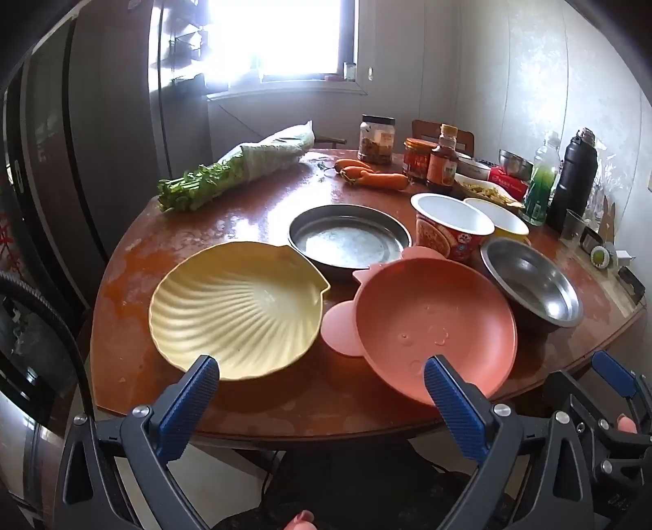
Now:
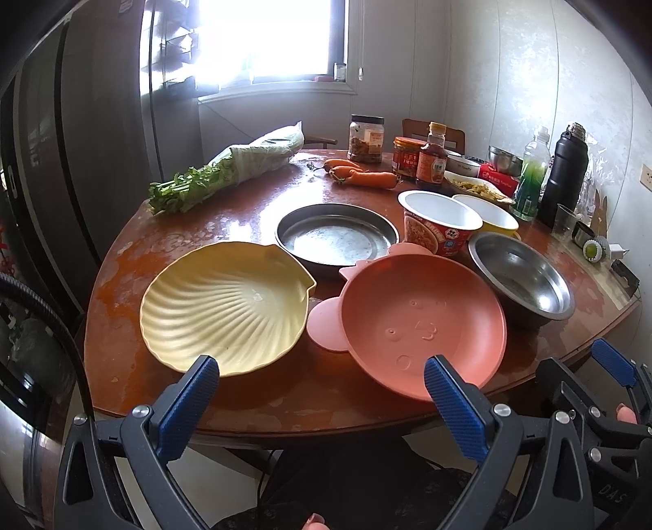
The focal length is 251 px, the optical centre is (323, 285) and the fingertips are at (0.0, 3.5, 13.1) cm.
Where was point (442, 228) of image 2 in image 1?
[455, 232]
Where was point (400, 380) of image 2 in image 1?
[413, 385]
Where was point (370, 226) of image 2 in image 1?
[382, 229]
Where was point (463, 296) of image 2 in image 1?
[476, 301]
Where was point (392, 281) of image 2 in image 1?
[405, 285]
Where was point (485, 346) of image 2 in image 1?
[496, 352]
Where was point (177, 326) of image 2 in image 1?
[187, 326]
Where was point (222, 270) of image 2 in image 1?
[234, 270]
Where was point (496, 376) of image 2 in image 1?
[506, 383]
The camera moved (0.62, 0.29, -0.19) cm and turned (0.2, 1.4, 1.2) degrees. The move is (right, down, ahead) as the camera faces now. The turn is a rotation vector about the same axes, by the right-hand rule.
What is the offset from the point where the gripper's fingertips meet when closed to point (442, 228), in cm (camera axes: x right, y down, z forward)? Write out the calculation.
Same point in image 1: (455, 232)
Lens distortion: too large to triangulate
Estimated depth ≈ 24.0 cm
Right of the camera ≈ 12.6 cm
Down from the camera ≈ -6.0 cm
Offset = (right, down, depth) - fingertips = (12.6, -6.0, 24.0) - (0.0, 3.5, 13.1) = (12.6, -9.5, 10.9) cm
Is that point where the fingertips would close? no
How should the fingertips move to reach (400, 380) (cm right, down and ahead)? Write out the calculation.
Same point in image 1: (413, 385)
Lens distortion: too large to triangulate
Estimated depth ≈ 15.1 cm
Right of the camera ≈ 5.0 cm
Down from the camera ≈ 6.2 cm
Offset = (right, down, depth) - fingertips = (5.0, 6.2, 15.1) - (0.0, 3.5, 13.1) = (5.0, 2.7, 2.0) cm
Is that point where the fingertips would close? no
